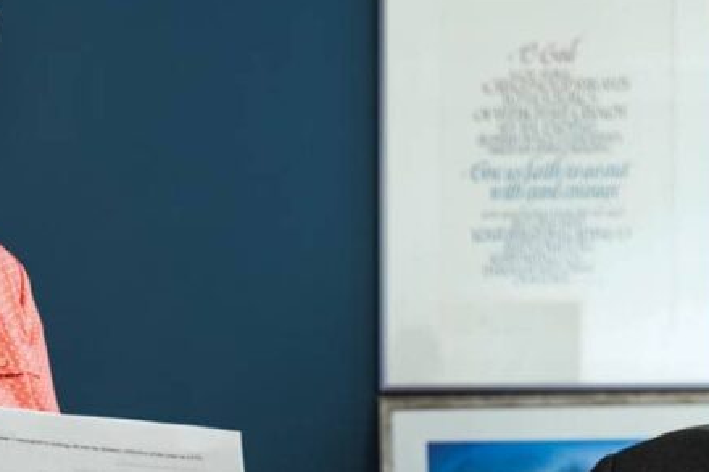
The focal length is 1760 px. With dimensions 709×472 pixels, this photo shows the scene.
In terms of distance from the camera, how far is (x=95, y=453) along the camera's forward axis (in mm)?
1587

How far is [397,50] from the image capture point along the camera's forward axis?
12.3 ft

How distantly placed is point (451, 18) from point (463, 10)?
0.03 meters

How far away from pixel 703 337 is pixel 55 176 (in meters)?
1.42

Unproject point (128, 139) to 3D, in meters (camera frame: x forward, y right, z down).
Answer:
(3.76, -0.48, -0.21)

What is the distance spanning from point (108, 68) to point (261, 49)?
1.08ft

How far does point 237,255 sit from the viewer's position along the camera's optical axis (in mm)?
3763

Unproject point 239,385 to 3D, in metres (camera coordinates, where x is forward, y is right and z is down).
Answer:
(3.77, -0.25, 0.32)

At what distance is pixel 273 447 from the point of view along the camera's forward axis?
148 inches

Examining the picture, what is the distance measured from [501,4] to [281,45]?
473 mm

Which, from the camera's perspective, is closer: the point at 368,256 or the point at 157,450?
the point at 157,450

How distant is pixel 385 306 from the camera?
3736 millimetres

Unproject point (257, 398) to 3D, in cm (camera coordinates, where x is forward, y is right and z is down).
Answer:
(377, -21, 35)

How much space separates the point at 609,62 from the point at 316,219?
70 cm

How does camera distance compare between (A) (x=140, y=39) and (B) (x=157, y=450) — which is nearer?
(B) (x=157, y=450)

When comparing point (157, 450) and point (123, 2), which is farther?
point (123, 2)

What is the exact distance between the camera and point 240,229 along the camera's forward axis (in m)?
3.76

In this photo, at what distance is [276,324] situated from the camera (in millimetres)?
3767

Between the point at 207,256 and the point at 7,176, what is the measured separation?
46 centimetres

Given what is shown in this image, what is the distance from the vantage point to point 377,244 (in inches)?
148

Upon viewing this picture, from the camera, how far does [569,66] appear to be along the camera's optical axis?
3767mm
